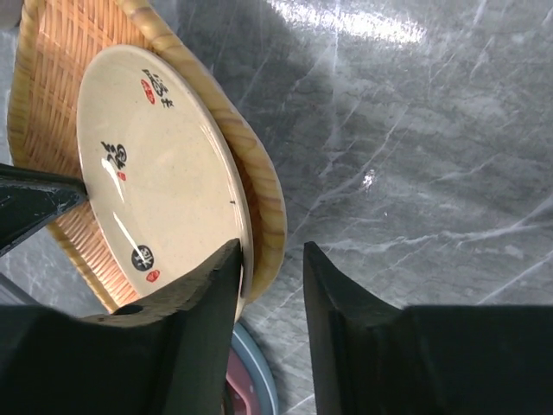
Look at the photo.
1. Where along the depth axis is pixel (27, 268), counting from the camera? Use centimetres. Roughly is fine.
I'd estimate 51 centimetres.
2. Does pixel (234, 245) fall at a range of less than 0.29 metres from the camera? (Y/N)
Y
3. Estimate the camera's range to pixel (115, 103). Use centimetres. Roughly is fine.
The camera is 18 centimetres from pixel (115, 103).
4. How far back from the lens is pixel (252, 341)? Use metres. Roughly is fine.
Depth: 0.30 metres.
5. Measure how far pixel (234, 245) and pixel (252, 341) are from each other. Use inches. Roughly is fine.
My estimate is 8 inches.
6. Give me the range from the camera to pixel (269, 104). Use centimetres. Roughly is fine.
The depth is 21 centimetres.
